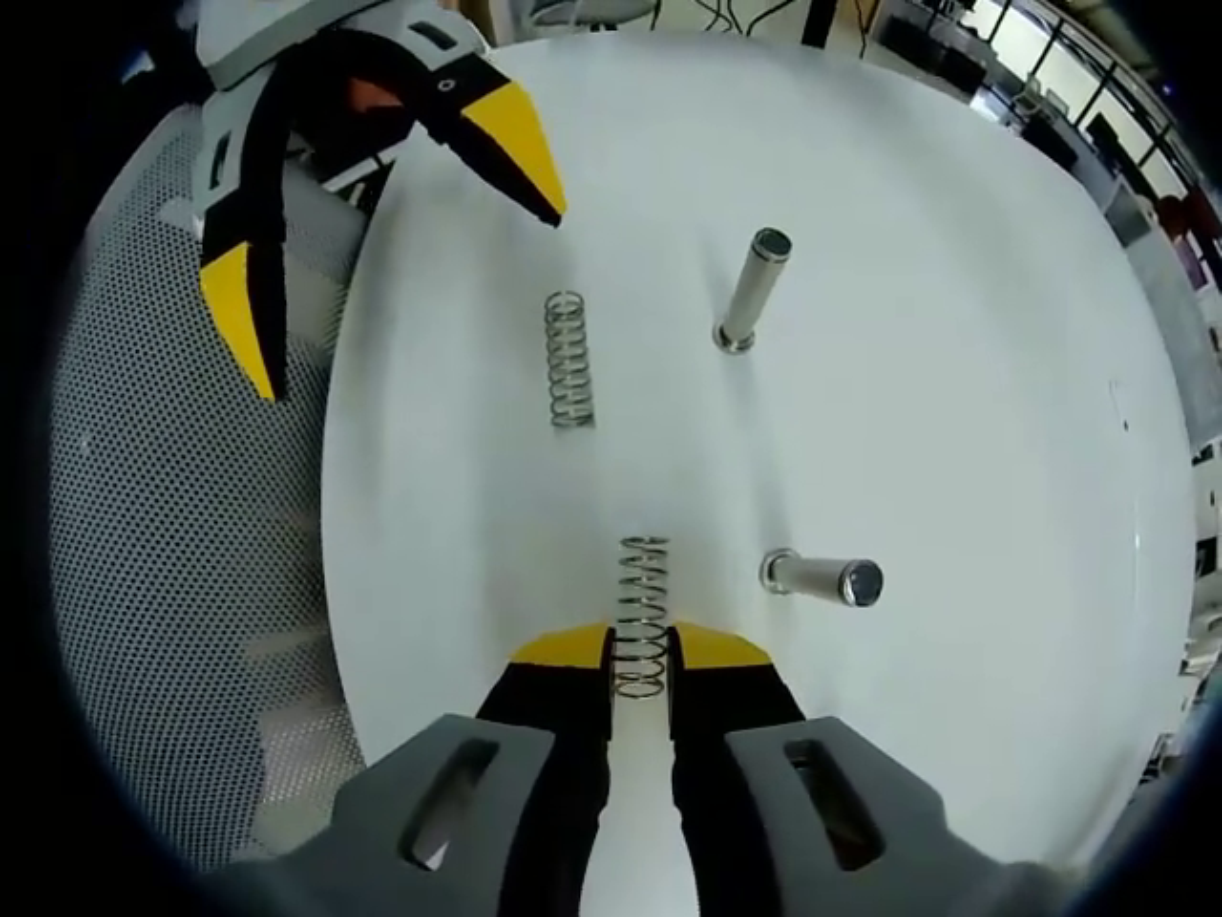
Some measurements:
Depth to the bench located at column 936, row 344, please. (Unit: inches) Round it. 6in
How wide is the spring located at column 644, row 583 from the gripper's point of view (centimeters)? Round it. 2cm
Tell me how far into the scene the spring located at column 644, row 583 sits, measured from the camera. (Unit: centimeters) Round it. 14cm
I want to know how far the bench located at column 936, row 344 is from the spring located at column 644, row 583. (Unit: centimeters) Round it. 18cm
